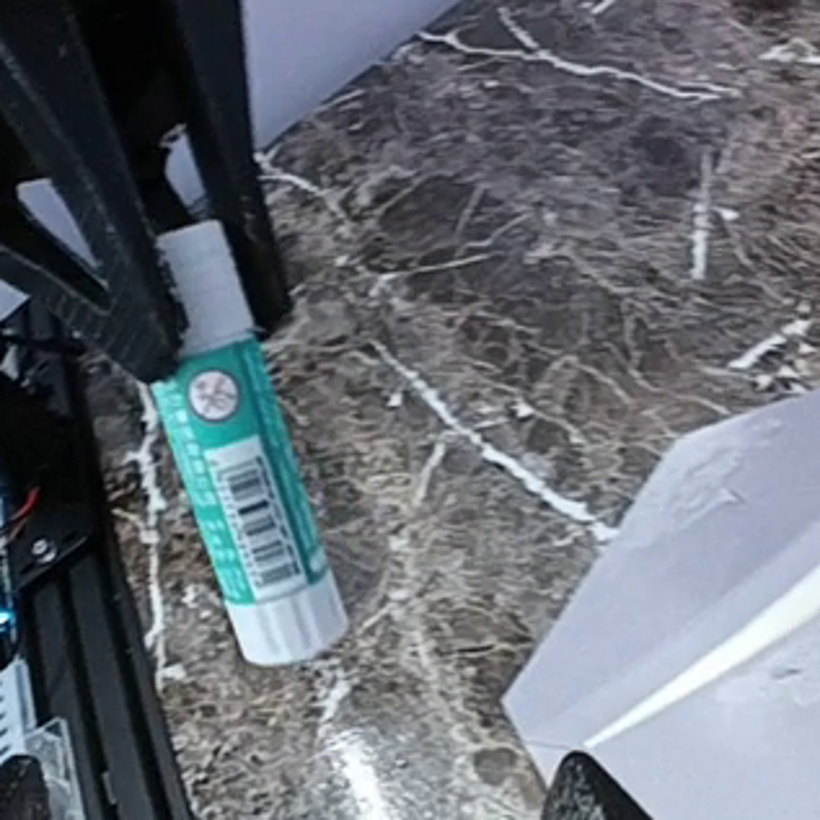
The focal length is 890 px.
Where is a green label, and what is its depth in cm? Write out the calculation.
Pixel: (223, 420)
Opposite edges: (201, 355), (281, 595)
Size in pixels = √((281 - 201)² + (595 - 355)²) = 253 px
Actual size ≈ 4.9 cm
Distance = focal length × actual size / size in pixels = 890 × 4.9 / 253 = 17.2 cm
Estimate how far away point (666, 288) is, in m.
0.384
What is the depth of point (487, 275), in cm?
45.5
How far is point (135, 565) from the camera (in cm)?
46.7
